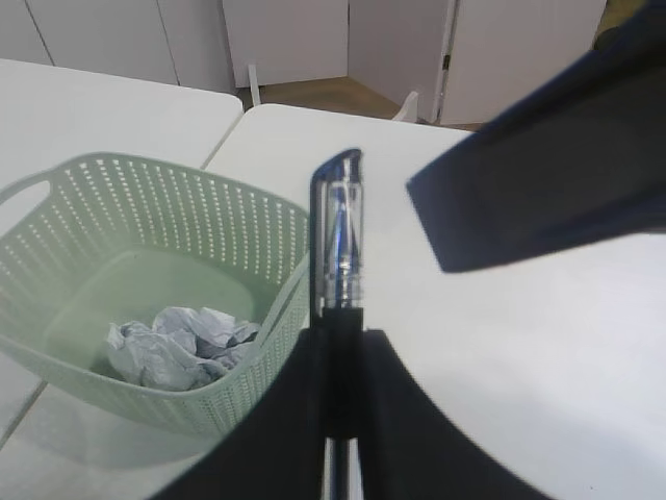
**Tell me whether the surface at (214,61) is closer to the camera than the surface at (87,447).**
No.

**I'd like the distance from the camera to the surface at (306,57). Tell me briefly.**
The camera is 1.721m from the surface at (306,57).

**For this image, determine the depth of the surface at (23,142). Tell me briefly.**
Roughly 0.545m from the viewpoint.

